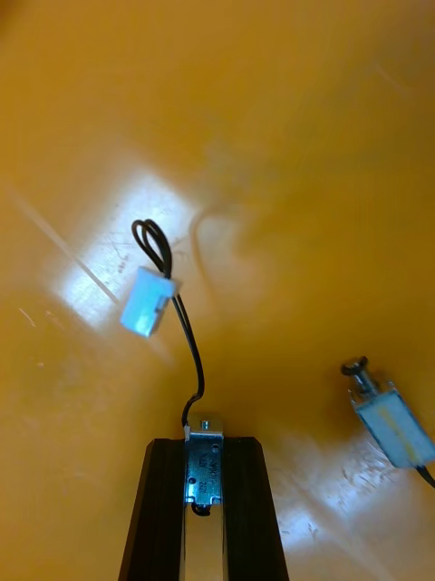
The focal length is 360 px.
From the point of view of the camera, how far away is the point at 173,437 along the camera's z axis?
0.11 metres

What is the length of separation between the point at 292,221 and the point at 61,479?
10.9cm

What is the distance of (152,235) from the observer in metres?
0.09

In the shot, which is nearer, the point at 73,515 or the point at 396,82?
the point at 396,82

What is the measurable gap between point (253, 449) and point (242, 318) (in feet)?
0.12

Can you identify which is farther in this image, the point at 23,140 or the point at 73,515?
the point at 73,515

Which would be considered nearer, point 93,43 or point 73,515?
point 93,43

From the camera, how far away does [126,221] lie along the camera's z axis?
0.310 feet

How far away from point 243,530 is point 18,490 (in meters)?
0.09

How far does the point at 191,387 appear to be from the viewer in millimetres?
102

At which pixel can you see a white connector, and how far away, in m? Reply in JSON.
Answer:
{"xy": [146, 301], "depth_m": 0.098}

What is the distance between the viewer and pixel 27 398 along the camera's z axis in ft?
0.36

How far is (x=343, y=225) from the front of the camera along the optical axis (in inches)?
3.41

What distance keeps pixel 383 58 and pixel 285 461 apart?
10.5cm

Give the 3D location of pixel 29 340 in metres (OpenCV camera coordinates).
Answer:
(-0.054, 0.018, 0.107)

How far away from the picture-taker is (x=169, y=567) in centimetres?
6.6

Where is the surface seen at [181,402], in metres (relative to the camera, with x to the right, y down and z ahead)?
(-0.008, 0.035, 0.103)

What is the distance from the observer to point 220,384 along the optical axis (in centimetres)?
10.0
